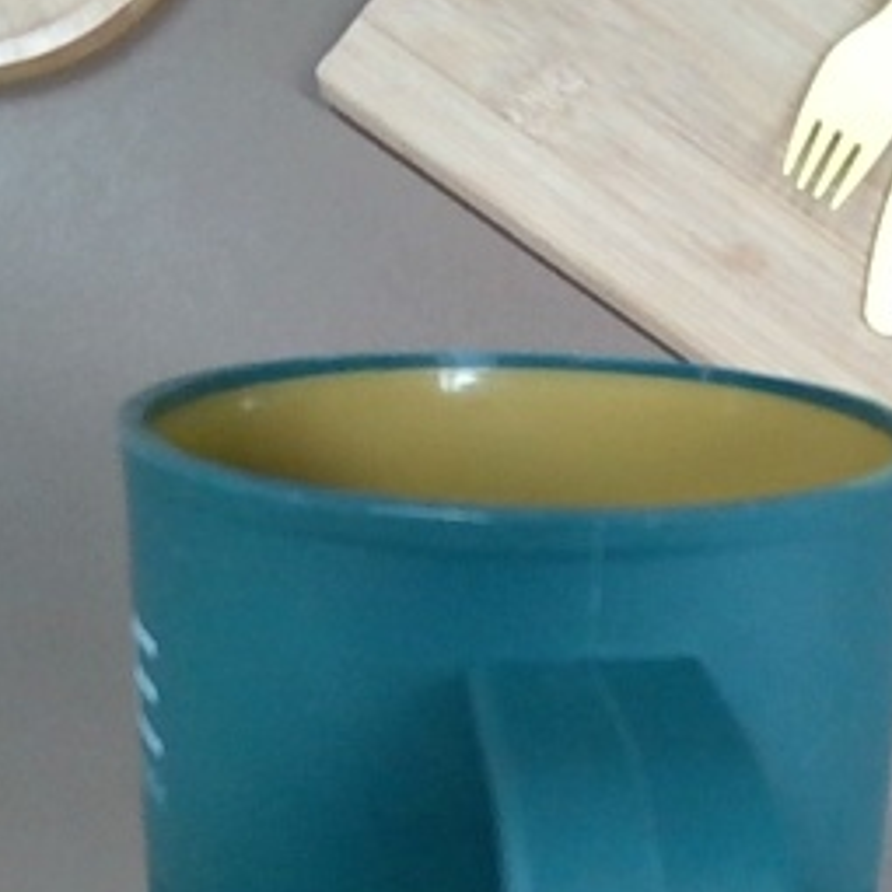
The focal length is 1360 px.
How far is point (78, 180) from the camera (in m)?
0.36
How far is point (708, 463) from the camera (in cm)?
15.7
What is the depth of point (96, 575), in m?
0.35
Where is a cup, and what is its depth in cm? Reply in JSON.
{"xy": [522, 641], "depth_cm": 9.9}
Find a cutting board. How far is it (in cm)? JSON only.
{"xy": [599, 36], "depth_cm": 35.9}
